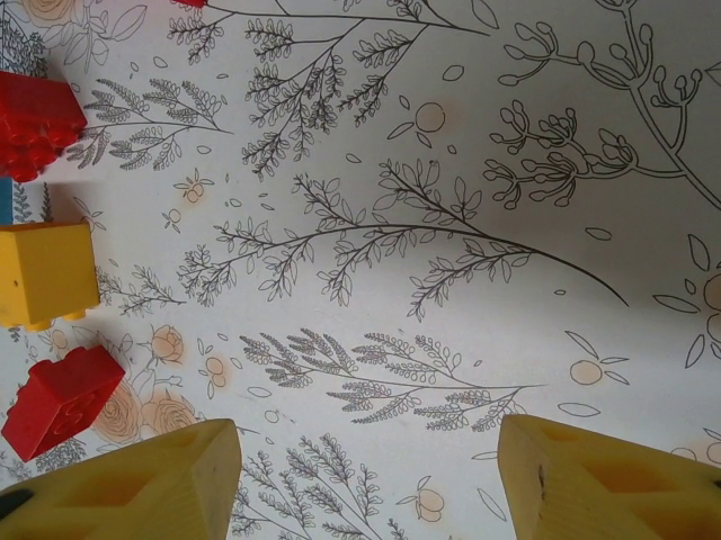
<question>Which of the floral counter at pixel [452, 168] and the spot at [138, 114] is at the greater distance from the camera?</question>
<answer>the spot at [138, 114]</answer>
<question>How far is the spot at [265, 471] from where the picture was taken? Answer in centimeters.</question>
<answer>18.6 cm</answer>
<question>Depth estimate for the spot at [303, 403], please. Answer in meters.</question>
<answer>0.171 m</answer>
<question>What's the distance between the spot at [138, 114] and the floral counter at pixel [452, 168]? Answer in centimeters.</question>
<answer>12.7 cm</answer>
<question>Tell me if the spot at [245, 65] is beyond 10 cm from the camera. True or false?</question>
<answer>true</answer>
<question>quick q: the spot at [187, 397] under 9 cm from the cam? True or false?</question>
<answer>false</answer>
